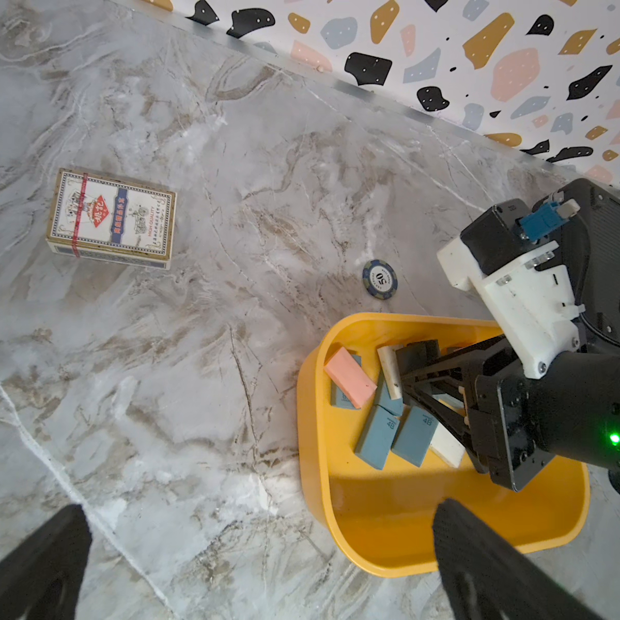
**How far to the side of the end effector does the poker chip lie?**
right by 4.7 inches

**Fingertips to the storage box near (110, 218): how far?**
roughly 9.6 inches

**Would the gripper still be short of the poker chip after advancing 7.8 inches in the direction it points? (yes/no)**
yes

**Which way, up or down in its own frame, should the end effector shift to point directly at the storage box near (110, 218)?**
up

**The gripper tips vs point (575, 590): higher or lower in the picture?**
higher

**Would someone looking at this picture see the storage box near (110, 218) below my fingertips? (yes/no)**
no

